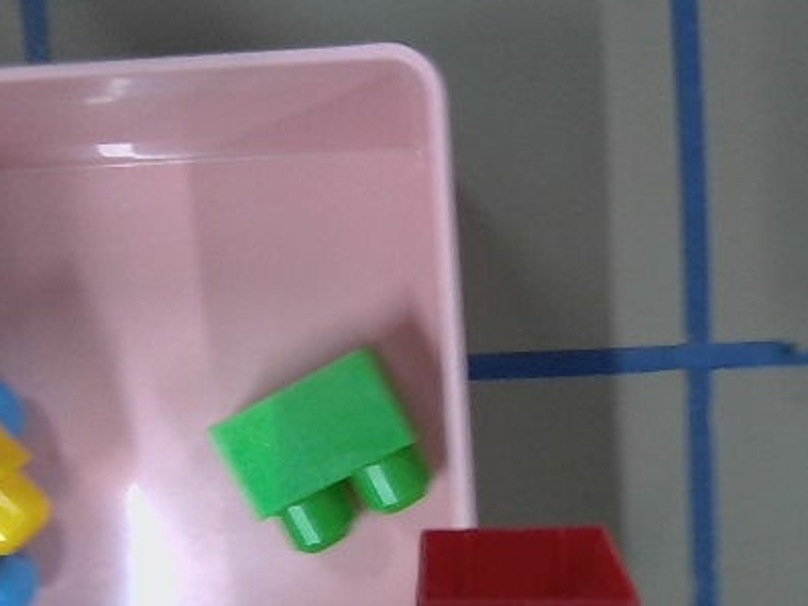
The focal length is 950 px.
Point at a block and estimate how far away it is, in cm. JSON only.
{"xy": [332, 436], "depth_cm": 32.4}
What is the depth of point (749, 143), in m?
0.34
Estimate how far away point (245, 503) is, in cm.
36.3
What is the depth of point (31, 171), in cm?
35.4
